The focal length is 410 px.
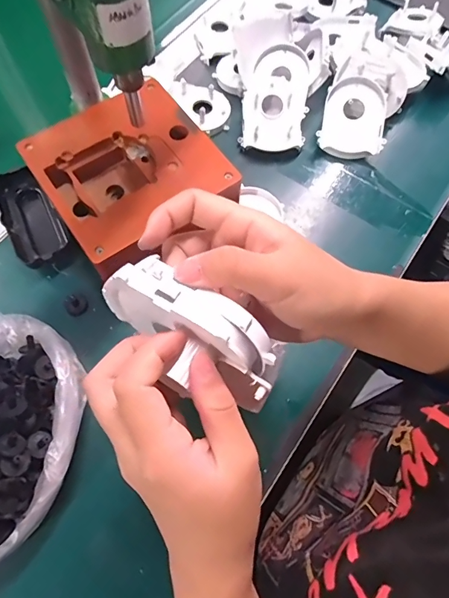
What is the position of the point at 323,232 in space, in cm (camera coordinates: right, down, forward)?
(10.4, -6.9, 42.8)

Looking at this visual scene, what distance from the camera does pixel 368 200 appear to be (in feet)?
1.451

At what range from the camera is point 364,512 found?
26.4 centimetres

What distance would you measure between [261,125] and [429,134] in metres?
0.198

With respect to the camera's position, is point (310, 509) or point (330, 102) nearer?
point (310, 509)

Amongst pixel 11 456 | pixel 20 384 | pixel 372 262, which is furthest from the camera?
pixel 372 262

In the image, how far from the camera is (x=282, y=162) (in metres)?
0.459

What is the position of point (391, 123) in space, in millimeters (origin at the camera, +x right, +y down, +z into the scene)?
(197, -208, 484)

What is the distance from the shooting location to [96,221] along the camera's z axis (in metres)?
0.351

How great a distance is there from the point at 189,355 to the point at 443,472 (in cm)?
15.0

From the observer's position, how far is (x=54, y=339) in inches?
13.58

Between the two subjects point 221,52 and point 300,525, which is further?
point 221,52

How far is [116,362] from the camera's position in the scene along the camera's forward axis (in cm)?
20.1

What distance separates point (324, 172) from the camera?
1.489 ft

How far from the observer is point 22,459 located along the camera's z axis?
0.299 metres

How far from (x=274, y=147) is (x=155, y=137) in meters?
0.142

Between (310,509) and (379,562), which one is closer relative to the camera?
(379,562)

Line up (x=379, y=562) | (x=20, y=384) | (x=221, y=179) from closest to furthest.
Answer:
(x=379, y=562)
(x=20, y=384)
(x=221, y=179)

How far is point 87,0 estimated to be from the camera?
235 millimetres

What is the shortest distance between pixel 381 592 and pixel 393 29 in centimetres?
57.6

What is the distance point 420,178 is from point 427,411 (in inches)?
11.75

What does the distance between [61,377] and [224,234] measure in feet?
0.625

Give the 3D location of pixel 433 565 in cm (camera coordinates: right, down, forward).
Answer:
(10.1, 12.9, 19.7)
